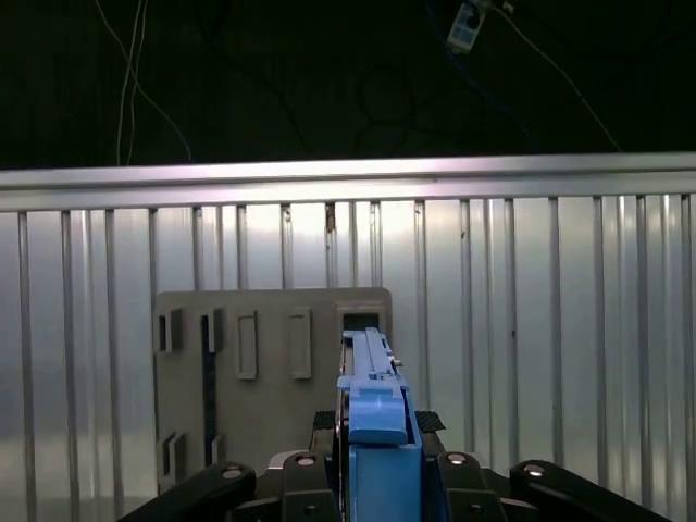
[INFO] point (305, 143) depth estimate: 120.6 cm
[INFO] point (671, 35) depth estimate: 119.8 cm
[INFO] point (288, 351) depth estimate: 37.3 cm
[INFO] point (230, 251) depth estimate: 38.3 cm
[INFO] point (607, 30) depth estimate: 119.3 cm
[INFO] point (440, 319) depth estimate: 38.3 cm
